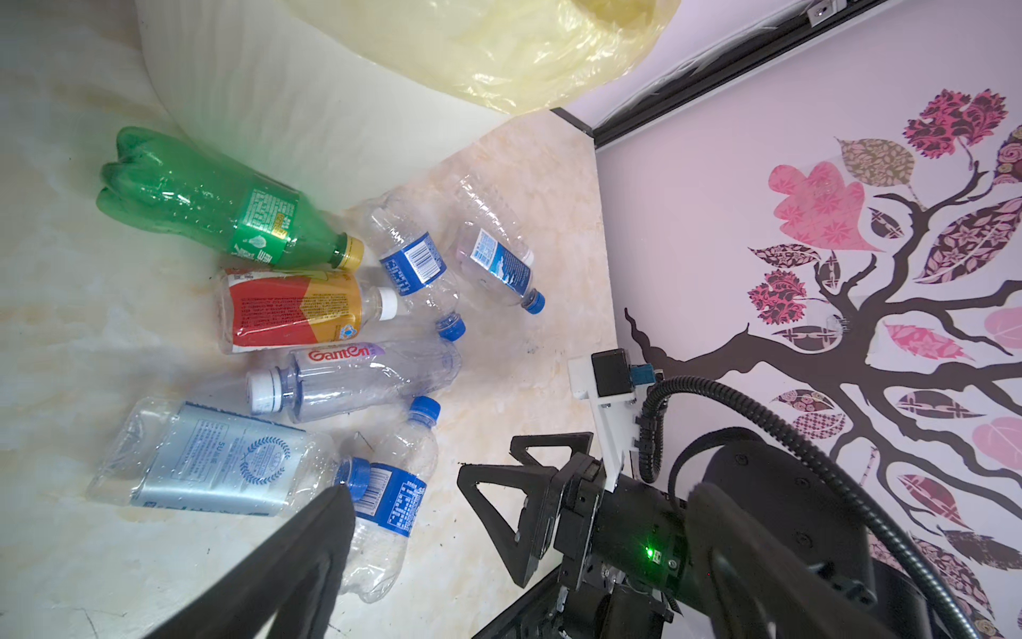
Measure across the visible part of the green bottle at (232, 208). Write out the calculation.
Actual size ≈ 6.0 cm
Opposite edges: (219, 250), (247, 167)
Size in the image = sqrt((247 - 219)^2 + (250 - 167)^2) = 88 px
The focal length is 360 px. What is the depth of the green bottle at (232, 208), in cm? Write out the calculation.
Distance from the camera = focal length * actual size / size in the image = 360 * 6.0 / 88 = 24.5 cm
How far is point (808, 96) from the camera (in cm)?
57.7
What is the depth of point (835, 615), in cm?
5.8
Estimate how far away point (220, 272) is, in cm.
25.7
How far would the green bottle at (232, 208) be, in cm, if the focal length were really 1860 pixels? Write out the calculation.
Distance from the camera = focal length * actual size / size in the image = 1860 * 6.0 / 88 = 126.8 cm
